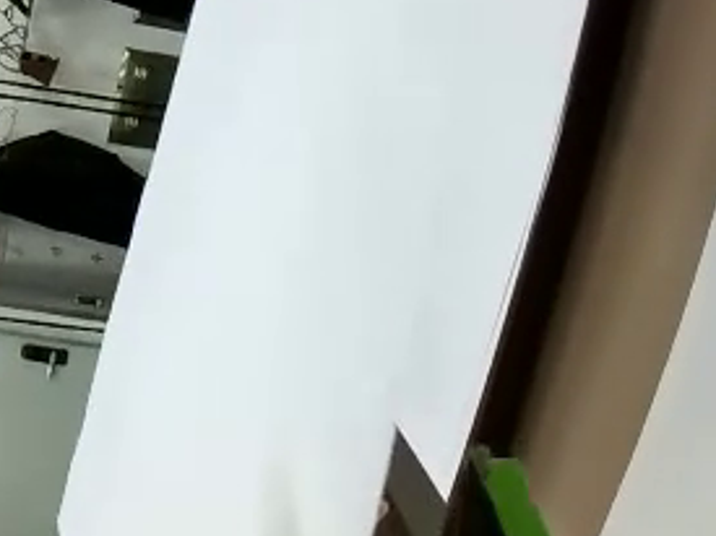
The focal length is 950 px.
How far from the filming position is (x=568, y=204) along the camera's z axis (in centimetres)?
34.9

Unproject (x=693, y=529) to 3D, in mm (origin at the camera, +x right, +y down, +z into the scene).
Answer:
(103, 78, 267)

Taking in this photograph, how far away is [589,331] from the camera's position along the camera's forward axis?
1.120ft

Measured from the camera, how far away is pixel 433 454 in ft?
1.407

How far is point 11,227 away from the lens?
3.782 meters

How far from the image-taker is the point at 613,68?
1.105 feet

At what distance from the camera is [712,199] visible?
0.923 ft

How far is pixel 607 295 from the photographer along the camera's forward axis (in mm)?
333

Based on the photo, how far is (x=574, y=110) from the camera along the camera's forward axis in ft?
1.114

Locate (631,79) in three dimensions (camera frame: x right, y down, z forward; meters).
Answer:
(0.100, -0.065, 0.329)

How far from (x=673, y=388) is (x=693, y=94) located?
0.093 metres

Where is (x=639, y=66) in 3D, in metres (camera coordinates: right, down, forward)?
(0.102, -0.069, 0.324)

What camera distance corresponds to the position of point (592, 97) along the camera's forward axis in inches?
13.35
